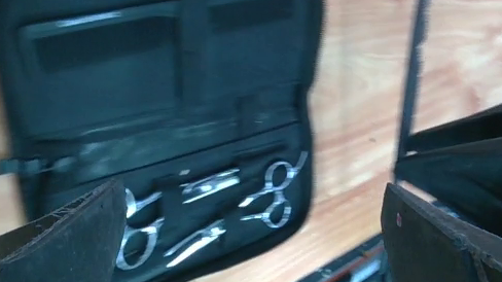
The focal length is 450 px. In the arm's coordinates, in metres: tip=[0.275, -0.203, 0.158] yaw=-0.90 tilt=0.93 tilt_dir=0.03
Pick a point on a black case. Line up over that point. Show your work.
Black case: at (158, 53)
Where the gripper would land: (98, 131)
Gap right in the image ≈ 0.035 m
Gap up in the image ≈ 0.045 m
Image right, in the arm's axes = (cos(yaw), sin(yaw)) = (cos(-0.90), sin(-0.90)) = (0.622, -0.783)
Image up, in the arm's axes = (-sin(yaw), cos(yaw)) = (0.783, 0.622)
Move = gap right × image right + gap up × image up = 0.035 × (0.622, -0.783) + 0.045 × (0.783, 0.622) = (0.057, 0.001) m
Target = tip + move = (0.275, -0.203) + (0.057, 0.001) = (0.332, -0.202) m
Distance to move = √(0.057² + 0.001²) = 0.057 m
Lined up already (within 0.02 m)? 0.057 ≥ 0.02, so no
